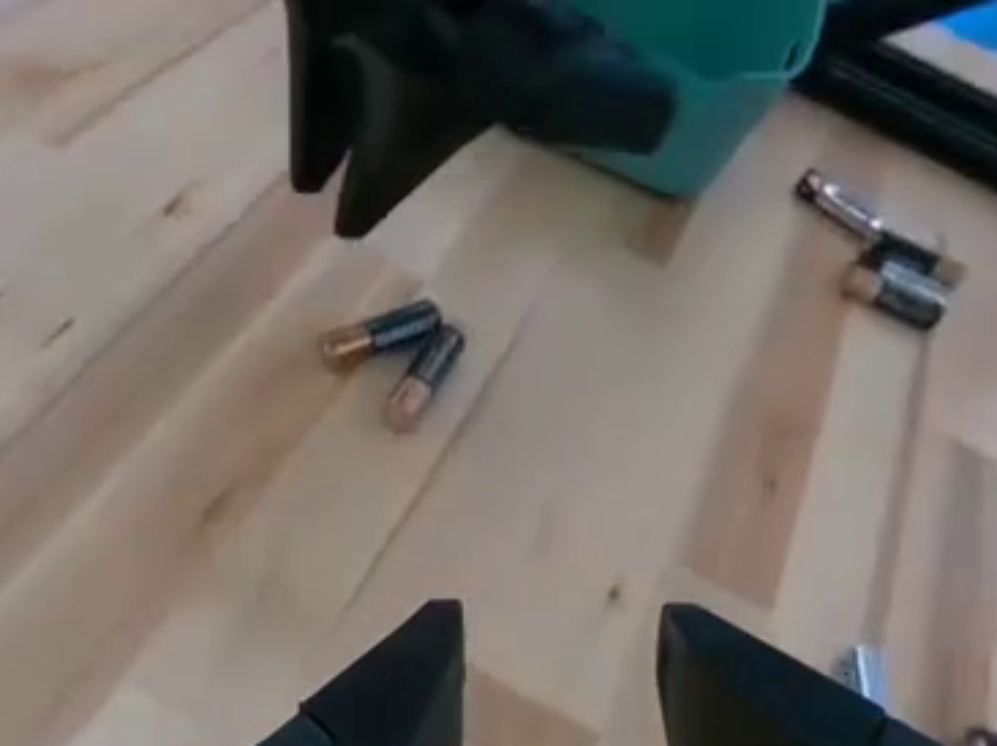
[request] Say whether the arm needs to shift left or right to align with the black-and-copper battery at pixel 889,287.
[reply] right
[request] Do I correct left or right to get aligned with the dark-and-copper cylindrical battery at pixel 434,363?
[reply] left
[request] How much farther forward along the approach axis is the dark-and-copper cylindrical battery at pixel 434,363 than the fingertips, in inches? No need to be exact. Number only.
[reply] 9
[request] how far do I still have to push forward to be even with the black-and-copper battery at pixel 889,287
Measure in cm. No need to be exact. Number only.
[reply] 35
